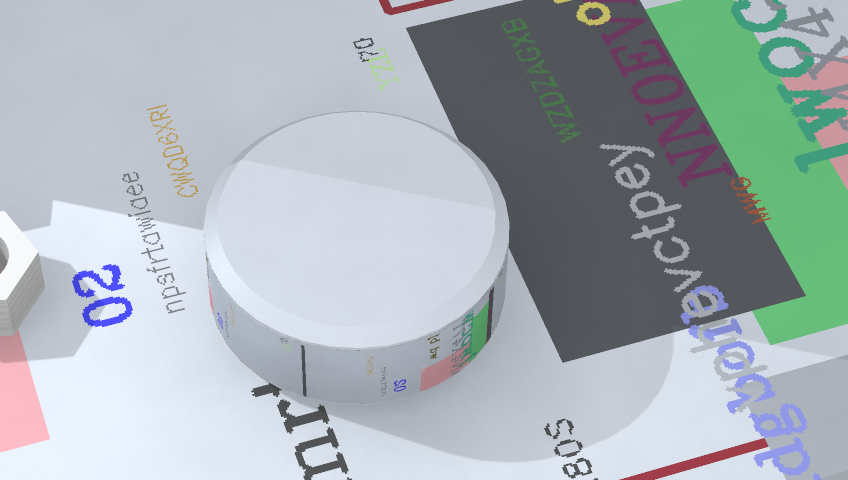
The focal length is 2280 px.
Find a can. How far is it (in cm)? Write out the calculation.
Pixel: (356, 257)
Edge pixels: (206, 258), (507, 258)
Apparent span = 507 - 206 = 301 px
Physical span ~ 8.3 cm
Depth = focal length * physical span / apparent span = 2280 * 8.3 / 301 = 62.9 cm
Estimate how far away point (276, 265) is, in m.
0.620
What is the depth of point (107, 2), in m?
0.730
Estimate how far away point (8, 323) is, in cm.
64.2
